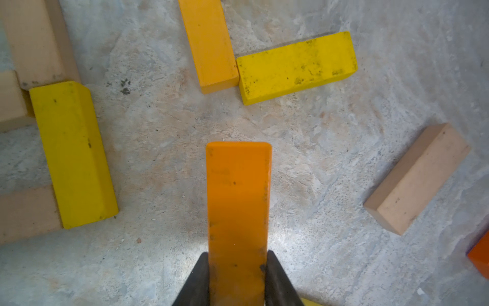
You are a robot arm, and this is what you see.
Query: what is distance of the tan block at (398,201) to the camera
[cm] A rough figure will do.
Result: 13 cm.
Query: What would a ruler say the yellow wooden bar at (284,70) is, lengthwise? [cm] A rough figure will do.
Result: 9 cm.
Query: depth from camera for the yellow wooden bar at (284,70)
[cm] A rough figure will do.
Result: The depth is 12 cm.
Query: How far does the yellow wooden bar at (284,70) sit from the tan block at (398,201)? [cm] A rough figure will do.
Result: I get 13 cm.
